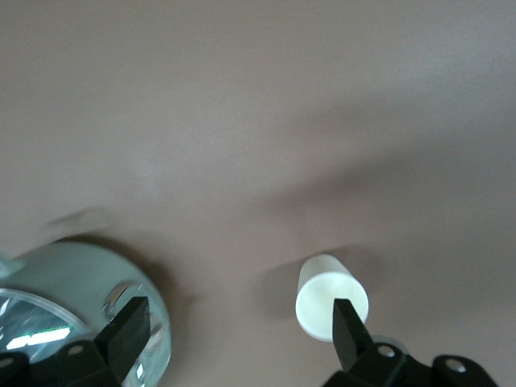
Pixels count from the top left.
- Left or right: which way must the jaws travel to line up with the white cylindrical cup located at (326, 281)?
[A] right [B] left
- A
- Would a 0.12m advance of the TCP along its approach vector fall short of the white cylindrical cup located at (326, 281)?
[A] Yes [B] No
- A
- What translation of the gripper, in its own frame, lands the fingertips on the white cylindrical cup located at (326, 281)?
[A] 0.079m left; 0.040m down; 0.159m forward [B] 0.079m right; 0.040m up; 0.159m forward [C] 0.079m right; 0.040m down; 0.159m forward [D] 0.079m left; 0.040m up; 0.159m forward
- C
